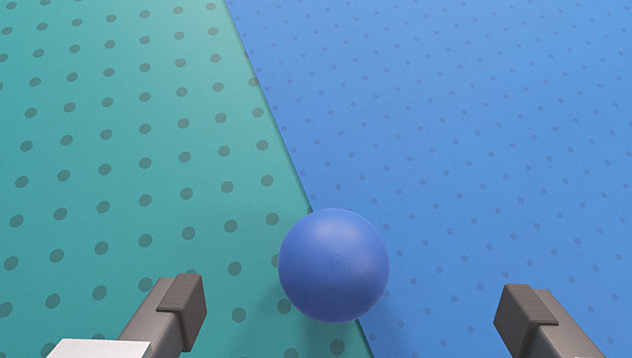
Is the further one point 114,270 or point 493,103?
point 493,103

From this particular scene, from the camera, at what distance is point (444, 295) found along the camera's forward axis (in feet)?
0.633

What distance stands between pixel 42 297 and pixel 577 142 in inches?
13.85

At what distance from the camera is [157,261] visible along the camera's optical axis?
7.83 inches

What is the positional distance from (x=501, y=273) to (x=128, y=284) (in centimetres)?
22.0

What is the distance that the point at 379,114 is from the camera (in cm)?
23.4

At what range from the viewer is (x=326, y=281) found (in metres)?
0.143

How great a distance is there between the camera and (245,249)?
7.96 inches

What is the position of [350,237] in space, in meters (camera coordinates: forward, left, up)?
(0.149, -0.016, -0.026)

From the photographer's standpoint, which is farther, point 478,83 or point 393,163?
point 478,83

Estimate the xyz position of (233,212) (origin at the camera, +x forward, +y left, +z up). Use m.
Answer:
(0.210, 0.052, -0.021)

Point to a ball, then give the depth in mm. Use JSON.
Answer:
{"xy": [333, 265], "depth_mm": 143}

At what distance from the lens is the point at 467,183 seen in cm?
21.7

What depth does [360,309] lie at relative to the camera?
5.88 inches

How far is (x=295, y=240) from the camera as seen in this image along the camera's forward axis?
0.508 feet

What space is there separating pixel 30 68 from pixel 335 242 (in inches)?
10.36

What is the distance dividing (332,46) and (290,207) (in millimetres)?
130

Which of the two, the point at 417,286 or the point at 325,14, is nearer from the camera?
the point at 417,286
